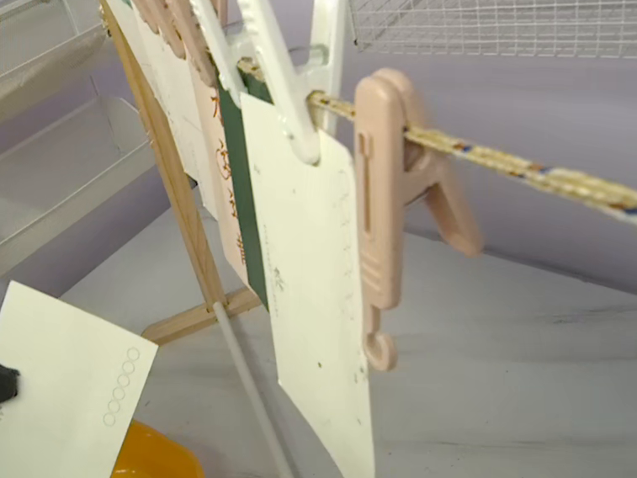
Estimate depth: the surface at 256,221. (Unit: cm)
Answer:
It's roughly 24.0 centimetres from the lens.
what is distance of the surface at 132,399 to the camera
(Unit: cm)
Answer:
Depth: 30.8 centimetres.
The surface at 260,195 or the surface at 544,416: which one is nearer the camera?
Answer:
The surface at 260,195 is the nearer one.
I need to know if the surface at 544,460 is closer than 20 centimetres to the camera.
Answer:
no
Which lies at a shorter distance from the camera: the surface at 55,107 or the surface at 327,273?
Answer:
The surface at 327,273 is closer to the camera.
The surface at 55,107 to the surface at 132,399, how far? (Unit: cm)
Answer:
~60.7 centimetres
